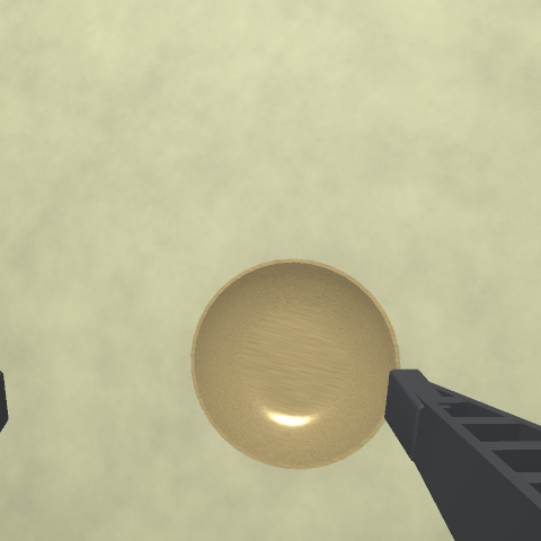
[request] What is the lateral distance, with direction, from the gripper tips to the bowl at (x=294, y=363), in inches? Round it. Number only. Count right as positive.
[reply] 3
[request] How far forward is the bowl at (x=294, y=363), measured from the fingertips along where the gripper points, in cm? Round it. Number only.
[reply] 27
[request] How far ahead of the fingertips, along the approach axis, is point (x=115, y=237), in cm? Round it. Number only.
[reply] 37
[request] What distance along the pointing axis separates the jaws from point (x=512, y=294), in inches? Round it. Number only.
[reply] 10
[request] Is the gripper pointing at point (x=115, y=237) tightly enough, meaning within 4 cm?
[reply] No
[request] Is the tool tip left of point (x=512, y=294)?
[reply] Yes
